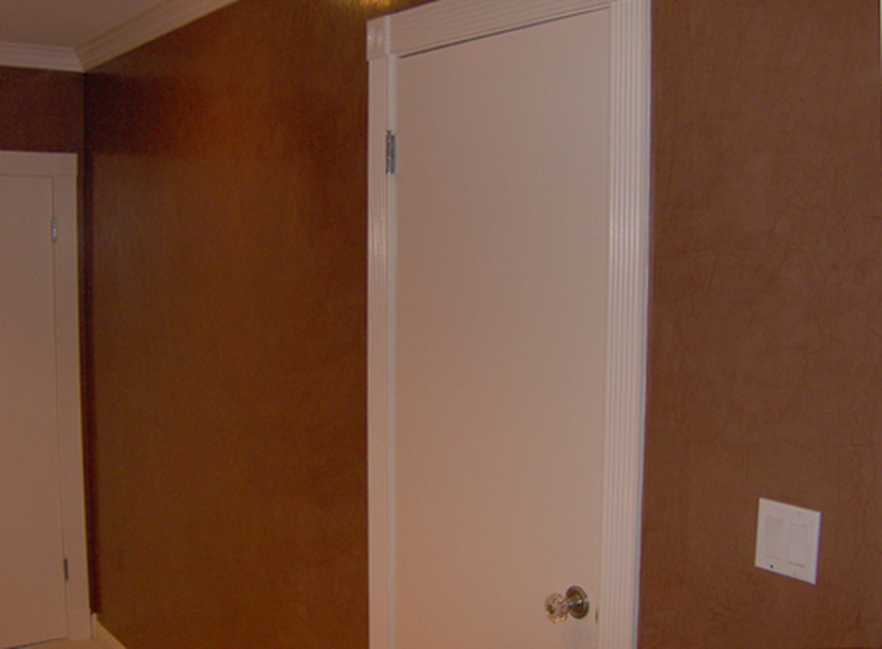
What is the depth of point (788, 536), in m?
1.273
